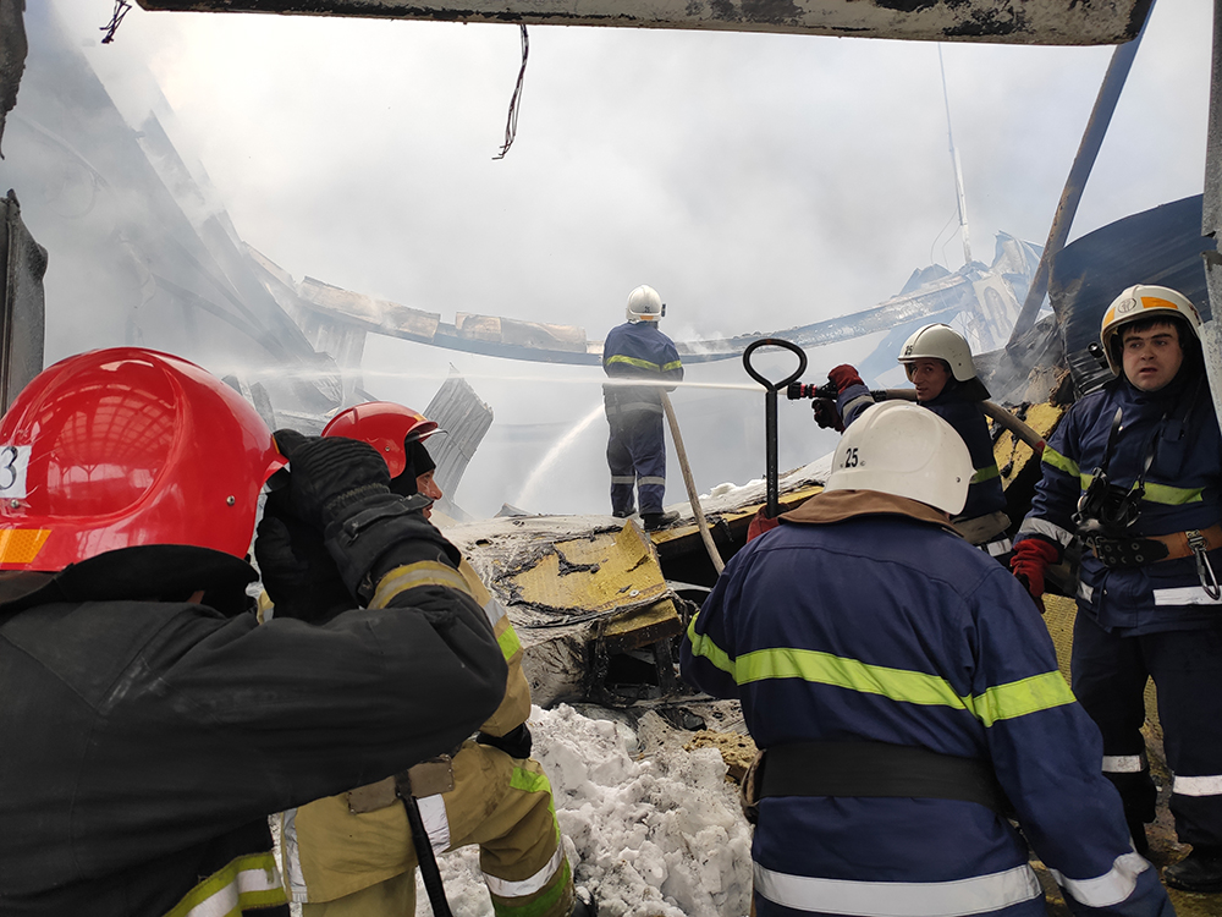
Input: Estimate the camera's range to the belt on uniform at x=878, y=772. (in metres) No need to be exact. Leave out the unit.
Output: 1.3
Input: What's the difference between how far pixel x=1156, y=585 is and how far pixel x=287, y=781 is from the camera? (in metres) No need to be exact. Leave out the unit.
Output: 1.2
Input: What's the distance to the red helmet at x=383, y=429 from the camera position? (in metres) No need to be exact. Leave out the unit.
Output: 2.4
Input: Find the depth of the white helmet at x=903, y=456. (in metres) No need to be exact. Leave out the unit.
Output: 1.5
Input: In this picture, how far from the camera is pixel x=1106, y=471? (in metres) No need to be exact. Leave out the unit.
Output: 2.3
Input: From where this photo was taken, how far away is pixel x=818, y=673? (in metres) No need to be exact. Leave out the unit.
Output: 1.4
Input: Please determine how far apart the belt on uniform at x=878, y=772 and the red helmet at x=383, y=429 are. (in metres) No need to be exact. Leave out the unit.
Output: 1.6
